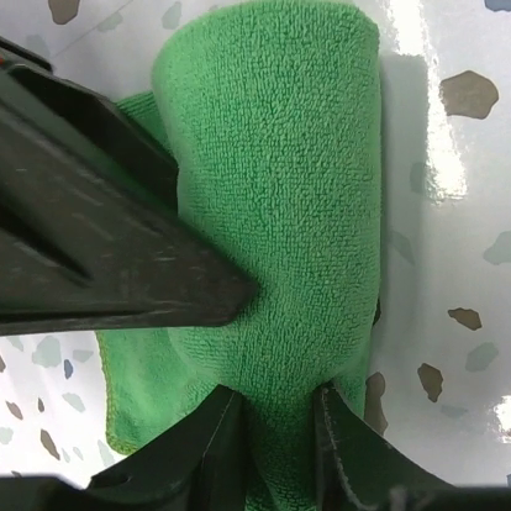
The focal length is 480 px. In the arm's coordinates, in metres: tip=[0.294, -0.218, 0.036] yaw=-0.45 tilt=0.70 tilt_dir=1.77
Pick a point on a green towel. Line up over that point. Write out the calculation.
Green towel: at (264, 101)
Where the gripper would land: (321, 347)
Offset right in the image: about 0.003 m
Offset up in the image: about 0.078 m
Image right, in the arm's axes = (cos(yaw), sin(yaw)) = (cos(-0.45), sin(-0.45)) = (0.900, -0.435)
Image up, in the arm's axes = (-sin(yaw), cos(yaw)) = (0.435, 0.900)
Move = offset right * image right + offset up * image up = 0.003 * (0.900, -0.435) + 0.078 * (0.435, 0.900) = (0.037, 0.069) m
New position = tip + move = (0.294, -0.218) + (0.037, 0.069) = (0.331, -0.149) m
Length of the move = sqrt(0.037^2 + 0.069^2) = 0.078 m
Lined up to begin with (within 0.02 m)? 0.078 >= 0.02, so no
